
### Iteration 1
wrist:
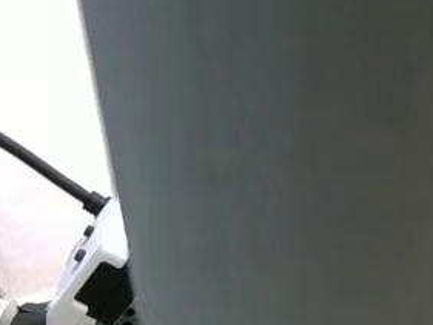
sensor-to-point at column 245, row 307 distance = 51 mm.
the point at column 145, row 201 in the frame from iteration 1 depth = 54 mm.

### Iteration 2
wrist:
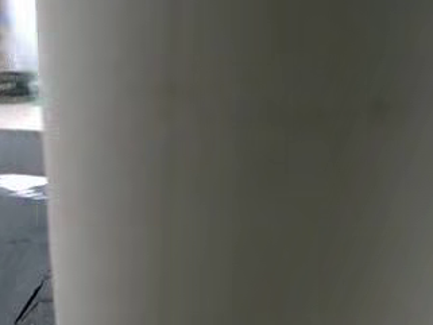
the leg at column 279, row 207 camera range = 45 mm.
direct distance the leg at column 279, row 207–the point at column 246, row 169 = 4 mm.

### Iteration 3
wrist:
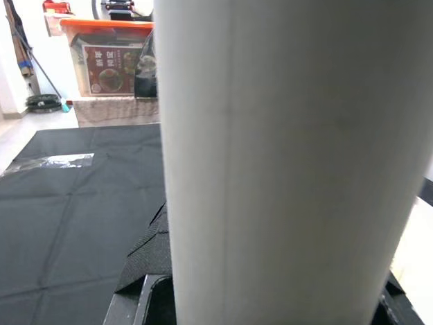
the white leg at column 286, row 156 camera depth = 45 mm.
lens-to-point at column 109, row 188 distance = 508 mm.
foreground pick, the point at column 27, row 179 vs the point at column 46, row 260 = The point at column 46, row 260.
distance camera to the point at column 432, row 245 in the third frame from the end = 43 mm.
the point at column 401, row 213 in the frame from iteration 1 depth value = 43 mm.
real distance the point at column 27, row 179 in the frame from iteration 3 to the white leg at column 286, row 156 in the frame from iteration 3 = 613 mm.
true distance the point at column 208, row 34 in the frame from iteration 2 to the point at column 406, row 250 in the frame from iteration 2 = 24 mm.
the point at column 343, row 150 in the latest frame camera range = 44 mm.
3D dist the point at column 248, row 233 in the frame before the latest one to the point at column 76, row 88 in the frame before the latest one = 19 mm.
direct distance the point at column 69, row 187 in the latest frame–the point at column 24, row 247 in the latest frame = 150 mm.
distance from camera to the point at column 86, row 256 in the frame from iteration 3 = 367 mm.
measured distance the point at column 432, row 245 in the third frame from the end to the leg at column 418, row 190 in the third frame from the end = 4 mm.
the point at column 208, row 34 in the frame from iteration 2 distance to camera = 42 mm.
